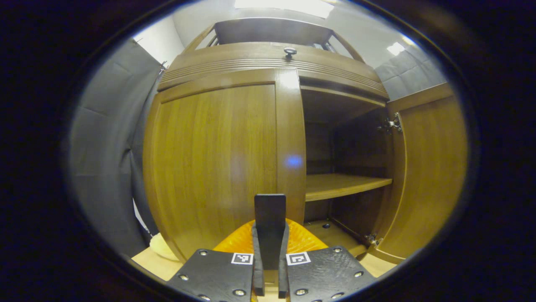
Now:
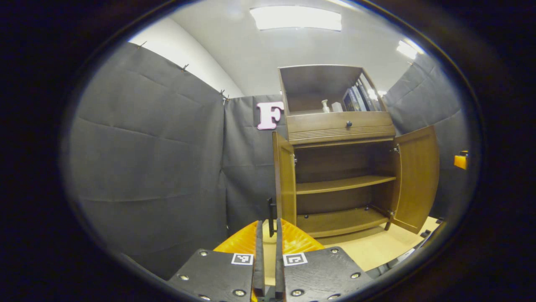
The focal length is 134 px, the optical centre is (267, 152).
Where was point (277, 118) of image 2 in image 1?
hidden
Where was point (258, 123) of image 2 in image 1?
hidden
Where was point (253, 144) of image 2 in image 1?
hidden
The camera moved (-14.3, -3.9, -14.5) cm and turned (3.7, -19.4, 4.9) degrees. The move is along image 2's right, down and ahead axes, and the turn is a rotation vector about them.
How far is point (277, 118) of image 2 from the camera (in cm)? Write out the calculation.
In image 1: hidden, so can't triangulate
Depth by eye ≈ 61.2 cm
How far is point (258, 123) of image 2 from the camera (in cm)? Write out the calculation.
In image 1: hidden, so can't triangulate
Depth by eye ≈ 60.9 cm
